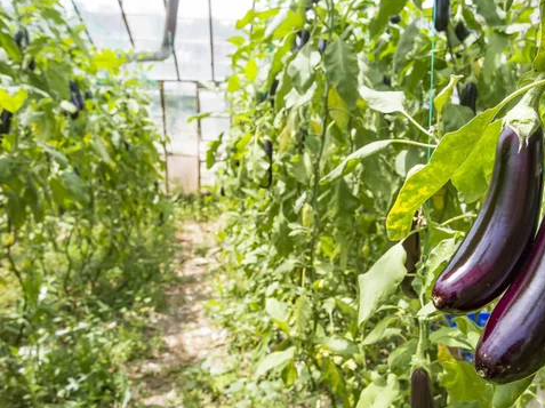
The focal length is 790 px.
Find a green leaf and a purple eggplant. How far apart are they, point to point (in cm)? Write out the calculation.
Green leaf: pixel (435, 173), depth: about 70.1 cm
Purple eggplant: pixel (544, 287), depth: about 60.5 cm
Difference in the image plane: about 11.5 cm
Depth difference = 70.1 - 60.5 = 9.6 cm
Straight-line distance = sqrt(difference in the image plane^2 + depth difference^2) = sqrt(11.5^2 + 9.6^2) = 15.0 cm
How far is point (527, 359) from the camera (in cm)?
60.6
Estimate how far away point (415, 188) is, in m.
0.71
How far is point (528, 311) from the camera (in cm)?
60.3
